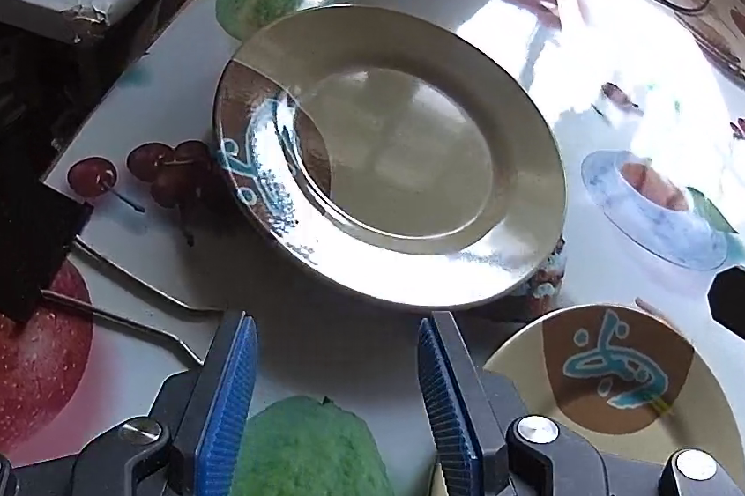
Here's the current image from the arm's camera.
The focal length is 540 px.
Not the length, the width: how wide is the plate at pixel column 377, row 145?
about 14.6 cm
Tell me the distance from the camera to the plate at pixel column 377, row 145.
about 21.8 cm
